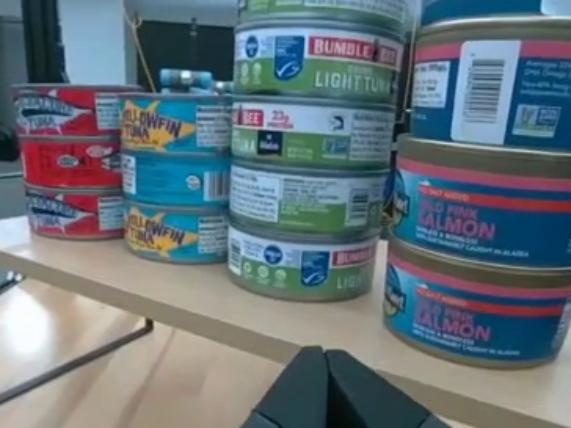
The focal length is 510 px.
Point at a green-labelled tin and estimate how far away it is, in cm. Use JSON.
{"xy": [305, 57], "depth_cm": 21.9}
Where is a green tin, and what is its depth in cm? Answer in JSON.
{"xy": [287, 267], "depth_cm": 25.1}
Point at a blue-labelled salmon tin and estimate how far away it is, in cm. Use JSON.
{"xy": [529, 80], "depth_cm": 16.5}
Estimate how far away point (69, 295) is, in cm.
63.2
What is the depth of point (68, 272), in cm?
27.9
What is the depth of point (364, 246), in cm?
25.9
